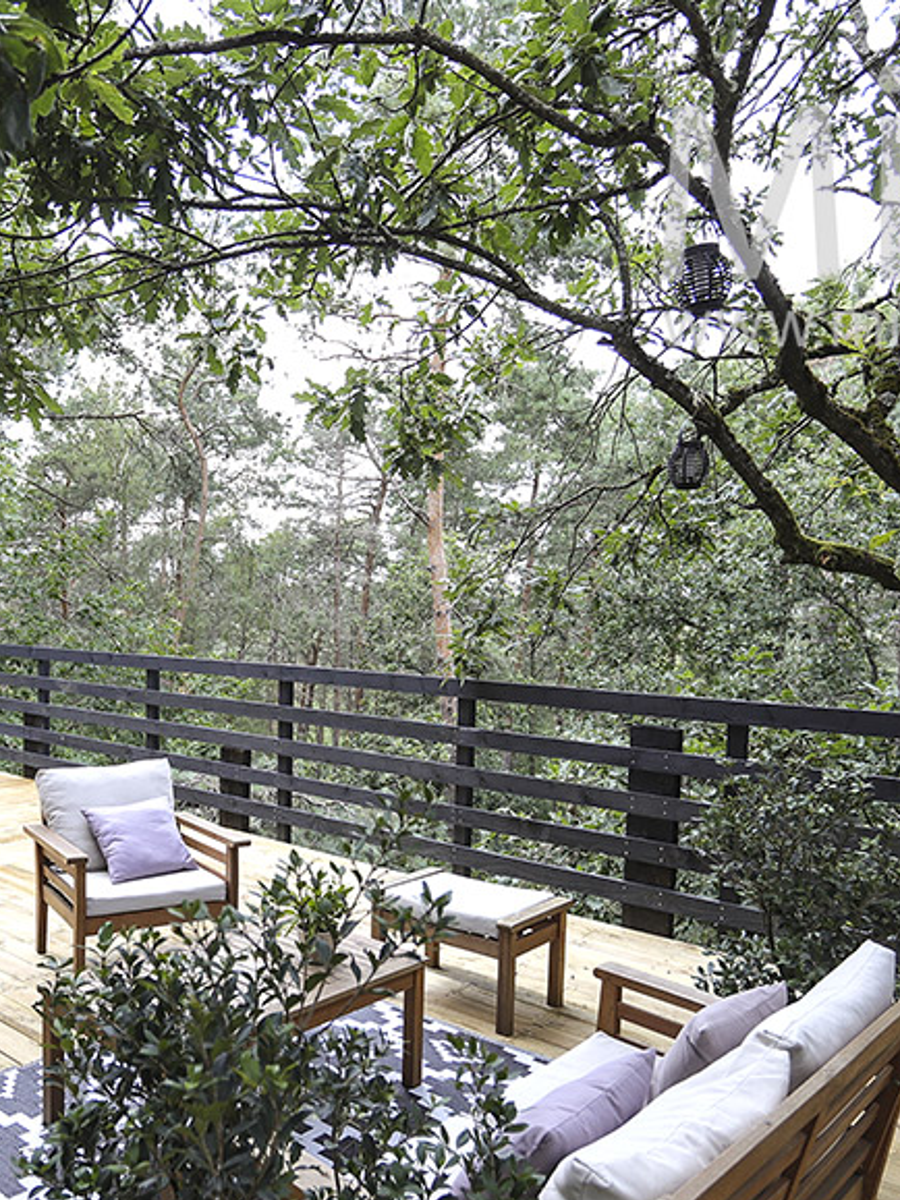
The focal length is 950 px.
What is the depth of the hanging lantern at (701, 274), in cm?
312.3
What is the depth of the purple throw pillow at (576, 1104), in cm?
153.5
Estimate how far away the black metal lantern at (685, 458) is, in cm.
359.0
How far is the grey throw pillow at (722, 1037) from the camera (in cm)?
169.2
